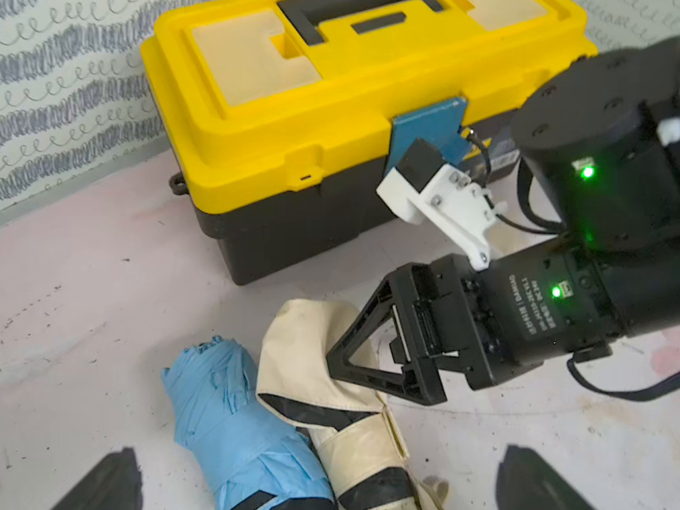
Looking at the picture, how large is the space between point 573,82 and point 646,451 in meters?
0.307

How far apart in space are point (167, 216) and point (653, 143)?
41.0cm

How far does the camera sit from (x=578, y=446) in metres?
0.372

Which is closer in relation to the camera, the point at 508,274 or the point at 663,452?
the point at 508,274

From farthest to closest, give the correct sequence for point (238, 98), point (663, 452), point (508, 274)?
1. point (663, 452)
2. point (238, 98)
3. point (508, 274)

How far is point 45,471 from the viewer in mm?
332

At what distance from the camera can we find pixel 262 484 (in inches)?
11.64

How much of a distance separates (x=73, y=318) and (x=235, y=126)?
9.53 inches

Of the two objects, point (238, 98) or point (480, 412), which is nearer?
point (238, 98)

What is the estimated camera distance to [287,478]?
0.980 feet

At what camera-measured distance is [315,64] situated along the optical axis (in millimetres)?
314

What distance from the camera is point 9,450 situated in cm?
33.6

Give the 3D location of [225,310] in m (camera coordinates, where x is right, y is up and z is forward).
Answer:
(-0.105, -0.046, 0.407)

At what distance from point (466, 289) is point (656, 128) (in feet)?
0.353

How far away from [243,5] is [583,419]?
0.415 meters

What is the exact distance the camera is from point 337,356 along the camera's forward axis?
0.915 feet

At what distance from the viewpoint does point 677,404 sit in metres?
0.395

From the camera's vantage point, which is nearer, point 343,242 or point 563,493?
point 563,493

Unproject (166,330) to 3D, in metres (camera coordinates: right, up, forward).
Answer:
(-0.153, -0.060, 0.394)

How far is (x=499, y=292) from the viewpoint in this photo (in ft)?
0.818

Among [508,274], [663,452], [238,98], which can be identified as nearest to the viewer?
[508,274]

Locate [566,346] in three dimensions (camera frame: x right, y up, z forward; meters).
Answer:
(0.114, -0.042, 0.238)

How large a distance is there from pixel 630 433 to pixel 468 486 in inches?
5.53
